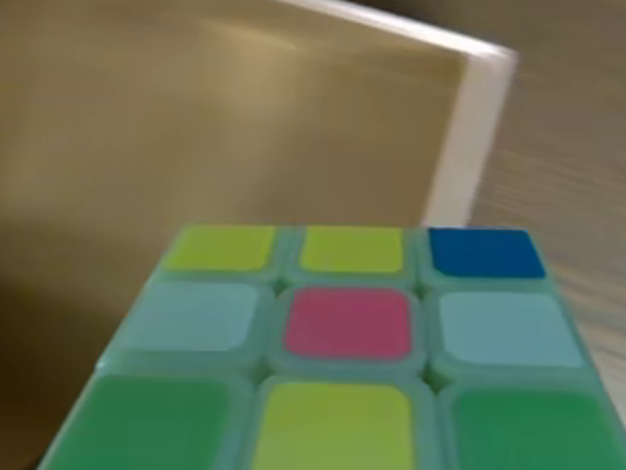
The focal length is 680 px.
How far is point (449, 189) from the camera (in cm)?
18.0
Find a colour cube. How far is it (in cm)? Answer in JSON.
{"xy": [343, 412], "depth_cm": 7.1}
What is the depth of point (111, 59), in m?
0.294
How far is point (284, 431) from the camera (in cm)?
6.8
